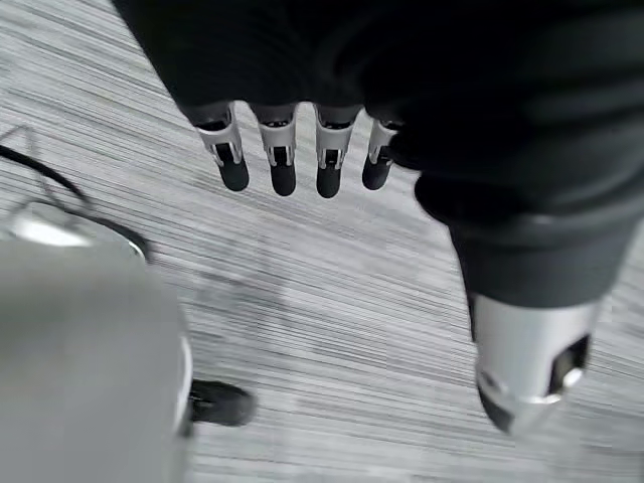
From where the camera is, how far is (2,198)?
0.50 meters

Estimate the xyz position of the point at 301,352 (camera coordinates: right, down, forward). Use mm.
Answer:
(-56, 196, 655)

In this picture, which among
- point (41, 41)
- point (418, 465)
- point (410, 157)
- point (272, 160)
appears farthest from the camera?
point (418, 465)

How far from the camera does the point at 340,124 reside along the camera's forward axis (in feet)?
0.38

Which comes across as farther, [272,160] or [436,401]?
[436,401]

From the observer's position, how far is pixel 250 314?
61.8 cm

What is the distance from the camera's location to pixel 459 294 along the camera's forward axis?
0.79 meters

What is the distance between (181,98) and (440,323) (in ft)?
2.57

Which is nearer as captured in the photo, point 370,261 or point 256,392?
point 256,392

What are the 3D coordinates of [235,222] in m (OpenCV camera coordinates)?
(-0.178, -0.069, 0.605)

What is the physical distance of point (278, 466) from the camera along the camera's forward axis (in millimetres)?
643

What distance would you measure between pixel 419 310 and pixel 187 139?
61.0 cm

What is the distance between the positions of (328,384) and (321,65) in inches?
26.97

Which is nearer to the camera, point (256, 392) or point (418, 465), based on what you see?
point (256, 392)

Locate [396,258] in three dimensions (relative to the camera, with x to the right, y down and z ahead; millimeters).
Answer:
(159, -1, 725)

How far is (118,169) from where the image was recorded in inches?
21.40

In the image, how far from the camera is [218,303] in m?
0.60

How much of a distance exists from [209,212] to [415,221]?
0.45m

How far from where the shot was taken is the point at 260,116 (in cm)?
11.6

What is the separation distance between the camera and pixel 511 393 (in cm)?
6.3

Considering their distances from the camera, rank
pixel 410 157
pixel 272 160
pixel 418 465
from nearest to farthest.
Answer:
pixel 410 157
pixel 272 160
pixel 418 465

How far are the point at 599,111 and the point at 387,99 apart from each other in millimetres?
33

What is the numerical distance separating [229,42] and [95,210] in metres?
0.60
